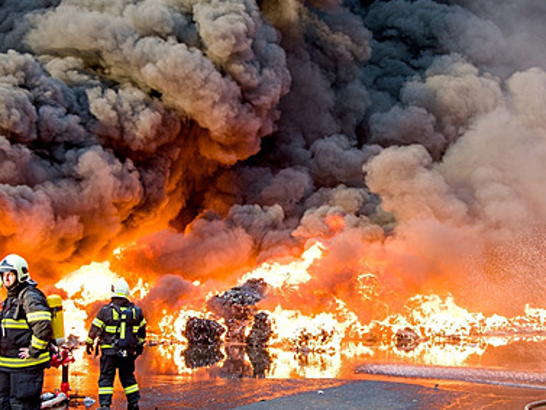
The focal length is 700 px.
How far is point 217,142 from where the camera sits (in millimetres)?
28207

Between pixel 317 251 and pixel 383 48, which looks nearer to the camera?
pixel 317 251

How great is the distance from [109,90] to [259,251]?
9.09m

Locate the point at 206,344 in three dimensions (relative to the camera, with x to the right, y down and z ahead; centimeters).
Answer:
(-193, 403, 2009)

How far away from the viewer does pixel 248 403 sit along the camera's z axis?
9.41 metres

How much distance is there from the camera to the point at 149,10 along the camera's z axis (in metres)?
24.0

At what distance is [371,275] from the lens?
24014mm

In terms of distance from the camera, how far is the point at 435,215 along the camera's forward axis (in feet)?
90.4

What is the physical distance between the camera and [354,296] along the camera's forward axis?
23700 millimetres

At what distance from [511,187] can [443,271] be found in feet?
20.0

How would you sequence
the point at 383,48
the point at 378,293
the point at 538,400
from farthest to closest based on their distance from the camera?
the point at 383,48 → the point at 378,293 → the point at 538,400

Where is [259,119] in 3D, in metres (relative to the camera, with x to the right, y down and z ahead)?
(-0.51, -3.34, 27.32)

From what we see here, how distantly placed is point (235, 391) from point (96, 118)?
14.6m

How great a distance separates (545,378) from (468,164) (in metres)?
19.3

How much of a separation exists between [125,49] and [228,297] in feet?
30.2

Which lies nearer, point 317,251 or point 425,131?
point 317,251

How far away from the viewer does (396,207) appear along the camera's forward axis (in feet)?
92.8

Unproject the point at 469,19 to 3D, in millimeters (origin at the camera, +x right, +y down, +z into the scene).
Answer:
(10331, -9714, 36754)

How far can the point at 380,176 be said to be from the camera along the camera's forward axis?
28.9 m

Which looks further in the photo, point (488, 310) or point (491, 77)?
point (491, 77)

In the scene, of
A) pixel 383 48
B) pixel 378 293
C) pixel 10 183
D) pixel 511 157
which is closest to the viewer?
pixel 10 183

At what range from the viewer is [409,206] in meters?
27.7

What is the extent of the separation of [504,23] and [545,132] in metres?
10.5
